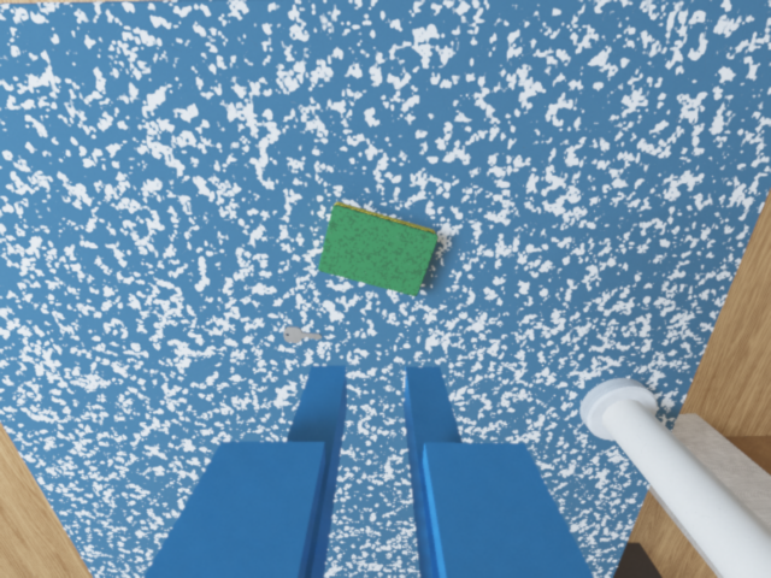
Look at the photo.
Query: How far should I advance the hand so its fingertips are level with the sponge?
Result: 24.2 cm
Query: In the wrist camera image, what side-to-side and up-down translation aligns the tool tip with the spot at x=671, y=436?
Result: 32.3 cm right, 21.6 cm down
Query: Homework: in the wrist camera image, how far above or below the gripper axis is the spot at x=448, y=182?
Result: 5.0 cm up
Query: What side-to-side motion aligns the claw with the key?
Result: 9.7 cm left
